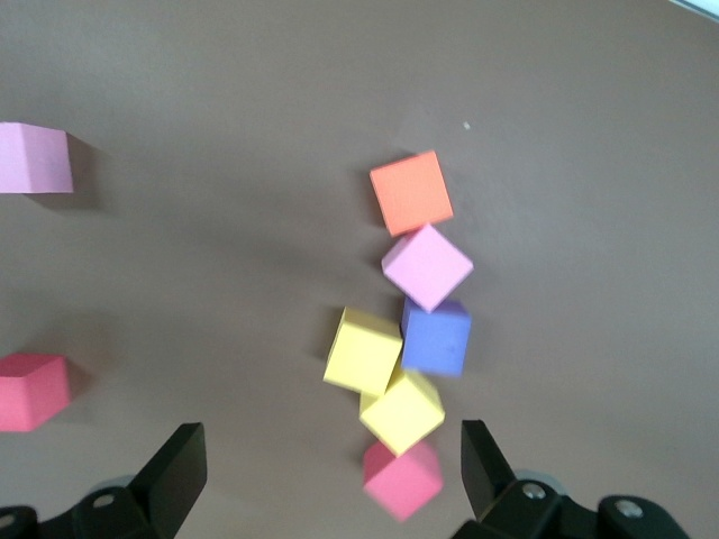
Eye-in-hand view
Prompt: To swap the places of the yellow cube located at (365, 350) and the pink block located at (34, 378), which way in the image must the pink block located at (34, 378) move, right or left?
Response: right

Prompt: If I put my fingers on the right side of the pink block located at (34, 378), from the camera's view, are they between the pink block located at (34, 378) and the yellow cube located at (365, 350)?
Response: yes

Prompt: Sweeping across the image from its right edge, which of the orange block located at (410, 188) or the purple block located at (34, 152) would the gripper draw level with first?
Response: the orange block

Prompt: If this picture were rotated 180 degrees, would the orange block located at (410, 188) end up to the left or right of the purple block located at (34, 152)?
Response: left

